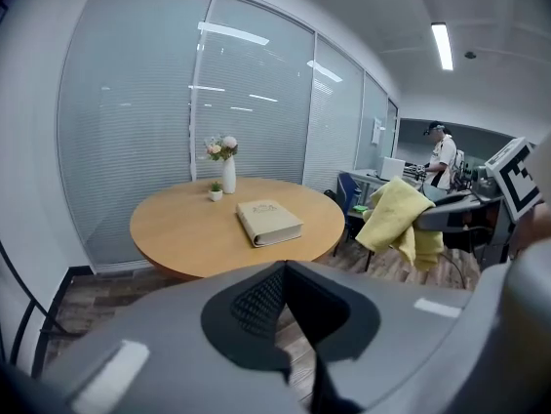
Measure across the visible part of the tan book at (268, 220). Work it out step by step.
Physical span ≈ 15.9 cm
Opposite edges: (244, 226), (294, 215)
Apparent span = sqrt((294 - 244)^2 + (226 - 215)^2) = 51 px
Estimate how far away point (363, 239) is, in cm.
18.2
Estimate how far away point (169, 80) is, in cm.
68.3
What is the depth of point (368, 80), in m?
1.904
